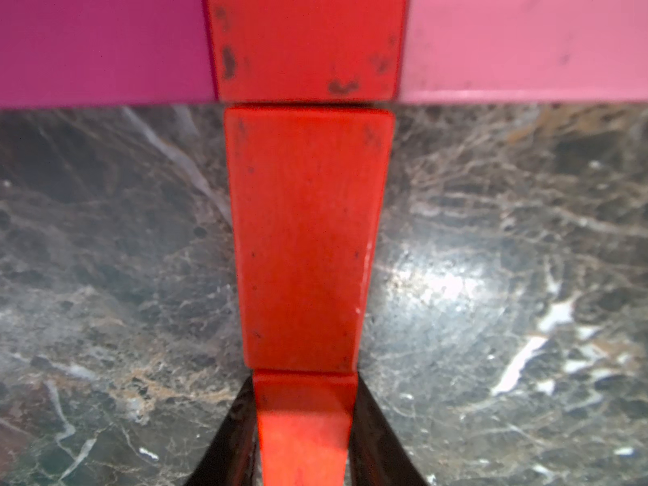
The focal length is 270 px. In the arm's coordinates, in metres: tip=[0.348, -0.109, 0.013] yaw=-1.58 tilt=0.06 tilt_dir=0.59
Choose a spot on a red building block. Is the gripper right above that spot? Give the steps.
Red building block: pixel (304, 425)
Spot straight below the gripper: (303, 389)
Error right in the picture ≈ 0.001 m
Error up in the picture ≈ 0.003 m
Picture right, in the arm's axes = (cos(yaw), sin(yaw)) = (cos(-1.58), sin(-1.58)) = (-0.009, -1.000)
Picture up, in the arm's axes = (-sin(yaw), cos(yaw)) = (1.000, -0.009)
Move = error right * picture right + error up * picture up = 0.001 * (-0.009, -1.000) + 0.003 * (1.000, -0.009) = (0.003, -0.001) m
Goal = tip + move = (0.348, -0.109) + (0.003, -0.001) = (0.351, -0.110) m
Length of the move = sqrt(0.003^2 + (-0.001)^2) = 0.003 m
Lined up (within 0.02 m)? 0.003 < 0.02, so yes
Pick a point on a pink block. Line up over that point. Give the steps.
Pink block: pixel (551, 46)
Spot straight below the gripper: (303, 389)
Error right in the picture ≈ 0.039 m
Error up in the picture ≈ 0.092 m
Picture right, in the arm's axes = (cos(yaw), sin(yaw)) = (cos(-1.58), sin(-1.58)) = (-0.009, -1.000)
Picture up, in the arm's axes = (-sin(yaw), cos(yaw)) = (1.000, -0.009)
Move = error right * picture right + error up * picture up = 0.039 * (-0.009, -1.000) + 0.092 * (1.000, -0.009) = (0.092, -0.040) m
Goal = tip + move = (0.348, -0.109) + (0.092, -0.040) = (0.440, -0.149) m
Length of the move = sqrt(0.092^2 + (-0.040)^2) = 0.100 m
Lined up to begin with (within 0.02 m)? 0.100 >= 0.02, so no
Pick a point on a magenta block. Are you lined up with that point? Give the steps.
Magenta block: pixel (64, 50)
Spot straight below the gripper: (303, 389)
Error right in the picture ≈ -0.038 m
Error up in the picture ≈ 0.093 m
Picture right, in the arm's axes = (cos(yaw), sin(yaw)) = (cos(-1.58), sin(-1.58)) = (-0.009, -1.000)
Picture up, in the arm's axes = (-sin(yaw), cos(yaw)) = (1.000, -0.009)
Move = error right * picture right + error up * picture up = -0.038 * (-0.009, -1.000) + 0.093 * (1.000, -0.009) = (0.093, 0.037) m
Goal = tip + move = (0.348, -0.109) + (0.093, 0.037) = (0.441, -0.072) m
Length of the move = sqrt(0.093^2 + 0.037^2) = 0.100 m
Lined up (within 0.02 m)? 0.100 >= 0.02, so no
